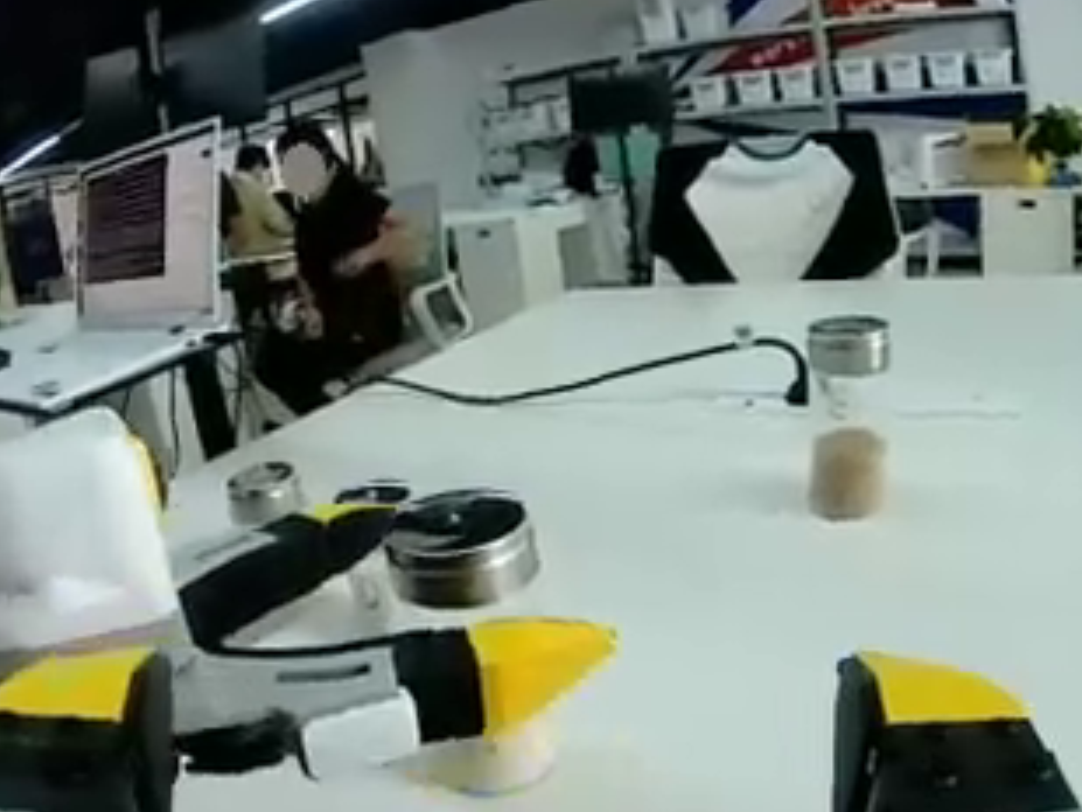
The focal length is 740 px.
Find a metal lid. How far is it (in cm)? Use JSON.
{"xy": [460, 547], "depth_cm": 24.3}
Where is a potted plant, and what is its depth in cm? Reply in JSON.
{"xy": [1052, 134], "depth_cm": 232.2}
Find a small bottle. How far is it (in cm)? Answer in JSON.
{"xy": [849, 351], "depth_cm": 40.9}
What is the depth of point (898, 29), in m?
4.175
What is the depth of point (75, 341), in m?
0.889
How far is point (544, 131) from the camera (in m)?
5.667
